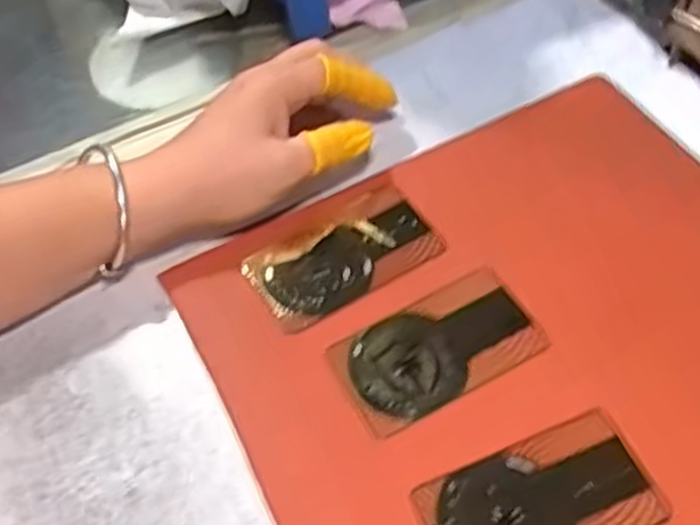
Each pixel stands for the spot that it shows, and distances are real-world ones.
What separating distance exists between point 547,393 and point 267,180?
0.154 m

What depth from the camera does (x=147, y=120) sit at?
0.453 metres

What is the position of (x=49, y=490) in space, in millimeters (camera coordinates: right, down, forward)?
(-122, 93, 328)

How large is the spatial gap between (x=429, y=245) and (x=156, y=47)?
0.234 m

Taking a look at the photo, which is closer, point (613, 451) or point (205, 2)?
point (613, 451)

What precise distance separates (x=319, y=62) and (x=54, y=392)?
198 mm

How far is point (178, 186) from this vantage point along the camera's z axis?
36.1 cm

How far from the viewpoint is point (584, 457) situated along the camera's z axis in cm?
31.5

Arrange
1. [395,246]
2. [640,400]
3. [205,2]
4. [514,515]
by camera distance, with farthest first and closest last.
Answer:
[205,2] > [395,246] > [640,400] > [514,515]

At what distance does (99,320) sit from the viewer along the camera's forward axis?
1.225ft

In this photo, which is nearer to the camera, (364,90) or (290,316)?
(290,316)

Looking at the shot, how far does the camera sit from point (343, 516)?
1.023ft

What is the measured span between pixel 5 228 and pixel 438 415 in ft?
0.660

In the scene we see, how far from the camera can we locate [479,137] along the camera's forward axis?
423mm

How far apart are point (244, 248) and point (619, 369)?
7.00 inches

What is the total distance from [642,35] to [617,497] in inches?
10.69

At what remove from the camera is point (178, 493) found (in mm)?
324

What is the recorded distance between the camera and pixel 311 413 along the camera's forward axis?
33.5 cm

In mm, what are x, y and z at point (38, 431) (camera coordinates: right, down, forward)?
(-133, 72, 343)

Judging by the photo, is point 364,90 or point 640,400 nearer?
point 640,400

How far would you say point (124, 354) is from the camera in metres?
0.362

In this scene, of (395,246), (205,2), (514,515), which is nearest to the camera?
(514,515)

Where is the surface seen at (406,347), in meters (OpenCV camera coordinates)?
(0.024, 0.037, 0.346)
